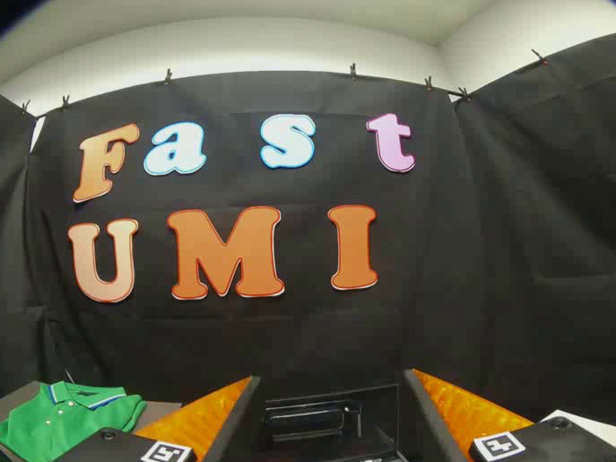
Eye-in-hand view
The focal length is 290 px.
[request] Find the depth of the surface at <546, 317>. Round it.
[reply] 74 cm, roughly.
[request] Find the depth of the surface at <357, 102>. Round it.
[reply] 114 cm, roughly.
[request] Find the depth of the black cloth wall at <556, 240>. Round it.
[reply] 77 cm, roughly.
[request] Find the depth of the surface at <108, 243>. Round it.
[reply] 91 cm, roughly.
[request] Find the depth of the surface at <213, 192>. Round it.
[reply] 98 cm, roughly.
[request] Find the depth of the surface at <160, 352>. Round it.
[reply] 88 cm, roughly.
